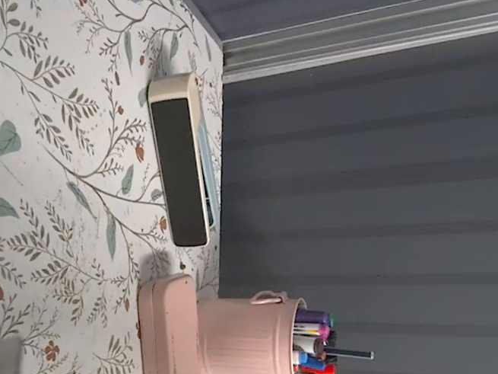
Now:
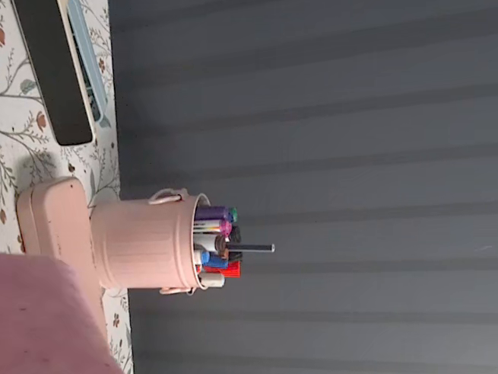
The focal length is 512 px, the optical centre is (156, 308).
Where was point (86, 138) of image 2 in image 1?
[201, 241]
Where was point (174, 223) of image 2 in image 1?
[274, 323]
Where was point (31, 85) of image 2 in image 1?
[159, 194]
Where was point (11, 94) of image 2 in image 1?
[143, 201]
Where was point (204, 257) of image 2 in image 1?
[302, 358]
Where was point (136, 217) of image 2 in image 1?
[236, 314]
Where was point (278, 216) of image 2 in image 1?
[372, 325]
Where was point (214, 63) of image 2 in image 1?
[313, 181]
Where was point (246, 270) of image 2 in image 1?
out of view
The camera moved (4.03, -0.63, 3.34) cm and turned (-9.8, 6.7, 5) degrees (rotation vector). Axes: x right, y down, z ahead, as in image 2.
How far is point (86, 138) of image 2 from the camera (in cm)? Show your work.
Same point in image 1: (201, 241)
Lens distortion: small, but non-square pixels can throw off triangulation
Depth ≈ 47.1 cm
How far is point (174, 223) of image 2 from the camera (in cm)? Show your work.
Same point in image 1: (274, 323)
Lens distortion: small, but non-square pixels can throw off triangulation
Depth ≈ 49.9 cm
